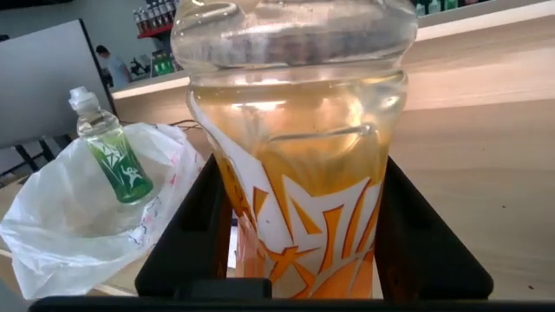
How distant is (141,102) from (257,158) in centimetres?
97.1

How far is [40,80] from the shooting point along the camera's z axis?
2.635 feet

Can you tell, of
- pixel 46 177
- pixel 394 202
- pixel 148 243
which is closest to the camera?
pixel 394 202

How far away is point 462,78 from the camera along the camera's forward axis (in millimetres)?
516

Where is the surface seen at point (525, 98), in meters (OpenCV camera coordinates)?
(0.442, -0.106, 0.497)

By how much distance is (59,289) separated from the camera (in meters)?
0.36

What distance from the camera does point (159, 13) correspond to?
2.26 meters

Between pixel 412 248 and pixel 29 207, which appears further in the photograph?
pixel 29 207

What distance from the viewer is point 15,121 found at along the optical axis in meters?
0.85

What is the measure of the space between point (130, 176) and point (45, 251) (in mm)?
168

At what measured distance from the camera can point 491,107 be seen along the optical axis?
1.660 feet

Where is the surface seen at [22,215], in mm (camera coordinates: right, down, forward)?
(-395, 90, 437)

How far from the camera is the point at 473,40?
0.48 m

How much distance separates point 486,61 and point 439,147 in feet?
0.63

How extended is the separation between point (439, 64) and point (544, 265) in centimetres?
37.9

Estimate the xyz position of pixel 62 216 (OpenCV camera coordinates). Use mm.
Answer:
(-371, 101, 484)

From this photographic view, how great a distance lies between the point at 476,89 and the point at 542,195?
0.875ft

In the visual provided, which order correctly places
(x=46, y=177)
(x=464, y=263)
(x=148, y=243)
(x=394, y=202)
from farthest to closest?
(x=46, y=177) > (x=148, y=243) > (x=394, y=202) > (x=464, y=263)

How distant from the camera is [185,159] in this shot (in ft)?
1.61

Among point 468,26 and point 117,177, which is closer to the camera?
point 468,26

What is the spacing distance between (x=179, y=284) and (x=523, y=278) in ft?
1.05

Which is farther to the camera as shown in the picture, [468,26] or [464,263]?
[468,26]

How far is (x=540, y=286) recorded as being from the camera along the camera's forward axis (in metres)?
0.24
